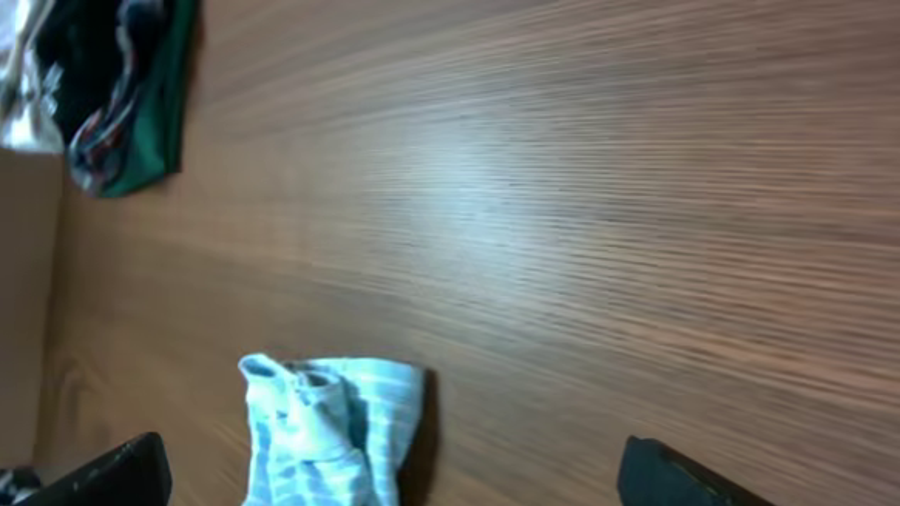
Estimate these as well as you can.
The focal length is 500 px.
Seen from the wrist camera, the garment at x=334, y=406 is offset from the fingertips by 4.1 cm to the left.
Along where the gripper points, the separation between its tips and the garment at x=334, y=406 is 15.1 cm.
